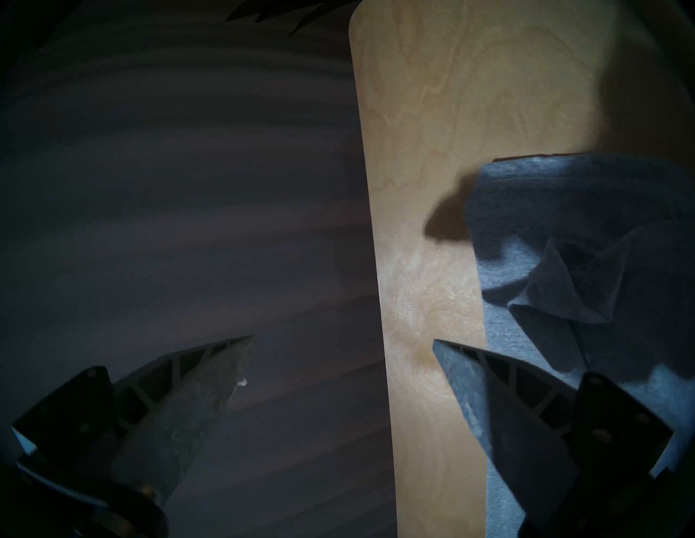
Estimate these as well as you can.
line length the surface at 586,205 to the surface at 542,235 (cm):
2.4
the surface at 149,120 distance to camera (cm):
53.9
more remote of the surface at 381,45 and the surface at 333,514:
surface at 333,514
depth to the surface at 359,213 (cm):
81.8
measured distance the surface at 149,120 to the surface at 333,514 (cm):
136.8
depth to the surface at 542,235 (cm):
11.4
distance camera to the surface at 188,230 (cm):
59.9
